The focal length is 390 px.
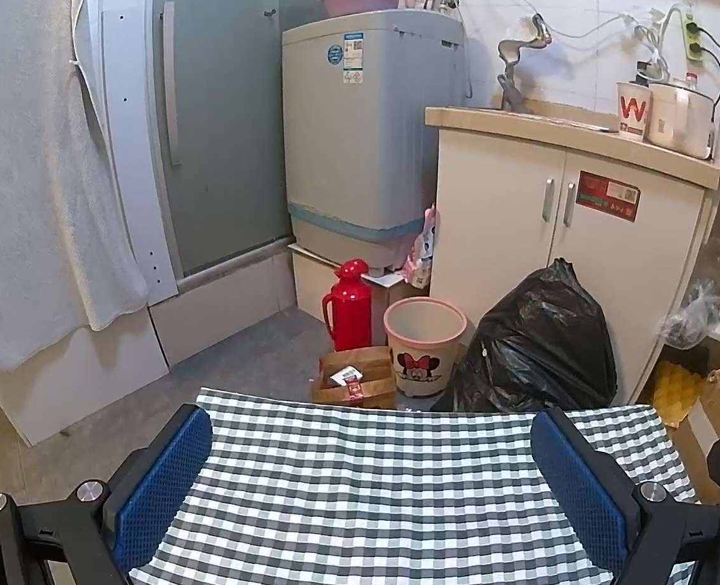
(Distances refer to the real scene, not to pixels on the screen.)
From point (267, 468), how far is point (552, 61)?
51.94 inches

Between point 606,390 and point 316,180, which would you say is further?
point 316,180

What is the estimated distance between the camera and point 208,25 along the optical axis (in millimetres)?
925

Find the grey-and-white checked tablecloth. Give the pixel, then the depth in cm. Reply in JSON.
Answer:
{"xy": [386, 548], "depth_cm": 27.7}

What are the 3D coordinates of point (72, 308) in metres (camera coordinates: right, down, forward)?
(-0.806, 0.041, 0.874)

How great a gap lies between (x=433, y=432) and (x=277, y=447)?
16.7 centimetres

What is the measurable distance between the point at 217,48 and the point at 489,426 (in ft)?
4.039

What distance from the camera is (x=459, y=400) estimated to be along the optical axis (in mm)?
909

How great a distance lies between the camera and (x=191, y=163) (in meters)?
1.084

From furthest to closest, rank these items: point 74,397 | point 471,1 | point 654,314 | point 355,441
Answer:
point 471,1 → point 74,397 → point 654,314 → point 355,441

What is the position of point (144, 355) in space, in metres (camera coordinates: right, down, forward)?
(-0.713, 0.203, 1.131)

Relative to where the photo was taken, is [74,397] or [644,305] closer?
[644,305]

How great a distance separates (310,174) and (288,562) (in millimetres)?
1122

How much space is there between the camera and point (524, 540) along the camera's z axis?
269mm

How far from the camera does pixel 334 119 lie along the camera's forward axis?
1040 mm

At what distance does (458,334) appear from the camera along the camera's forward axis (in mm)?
1009

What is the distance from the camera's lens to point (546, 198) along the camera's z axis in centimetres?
80.9

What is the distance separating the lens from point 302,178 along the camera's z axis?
124.2cm
